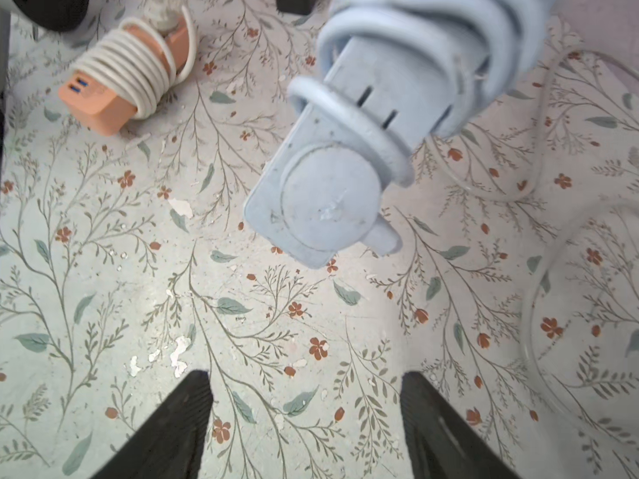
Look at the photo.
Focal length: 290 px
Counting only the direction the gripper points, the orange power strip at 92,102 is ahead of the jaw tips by 237 millimeters.
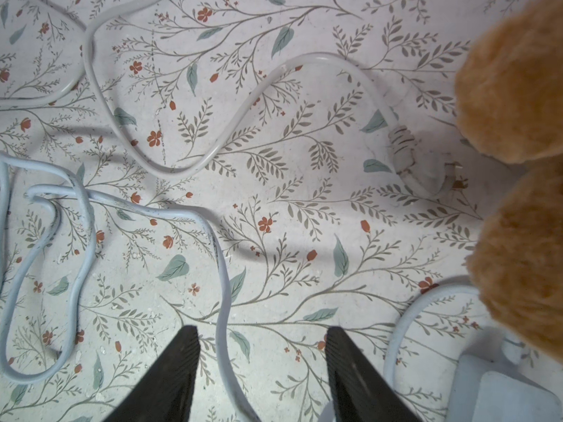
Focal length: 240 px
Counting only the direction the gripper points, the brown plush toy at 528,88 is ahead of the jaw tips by 35 millimeters.
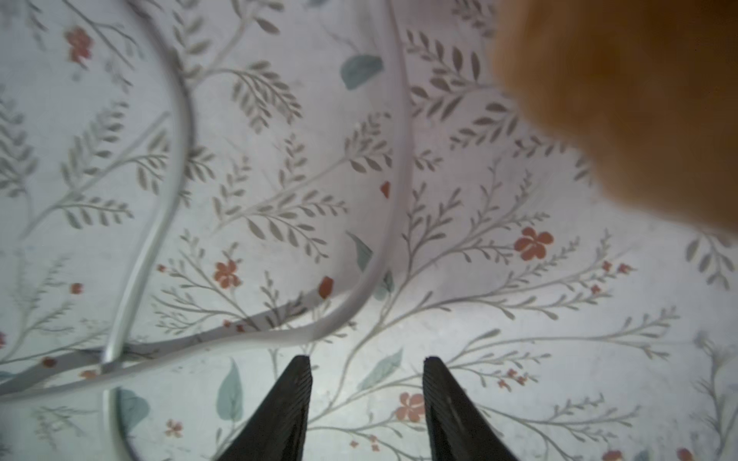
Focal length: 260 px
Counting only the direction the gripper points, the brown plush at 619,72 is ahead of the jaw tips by 52 millimeters.
